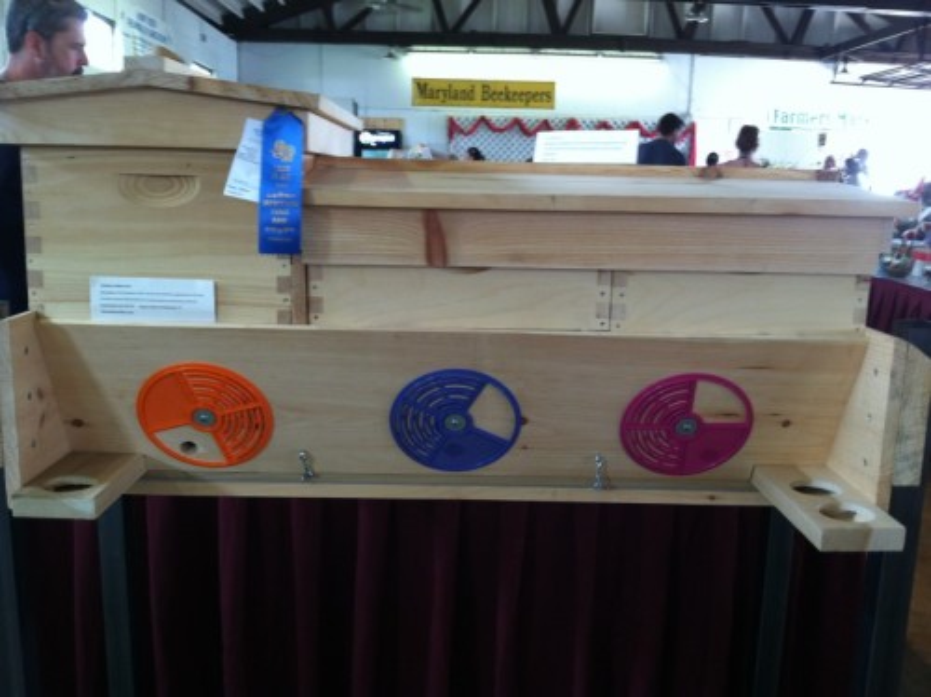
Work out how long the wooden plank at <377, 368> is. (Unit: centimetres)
80.0 centimetres
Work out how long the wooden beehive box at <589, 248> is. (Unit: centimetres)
57.1 centimetres
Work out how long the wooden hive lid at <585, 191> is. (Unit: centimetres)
61.8 centimetres
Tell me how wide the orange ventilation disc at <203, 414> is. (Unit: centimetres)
14.1 centimetres
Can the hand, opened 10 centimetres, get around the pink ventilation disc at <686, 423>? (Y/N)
N
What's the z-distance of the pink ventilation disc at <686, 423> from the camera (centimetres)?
120.3 centimetres
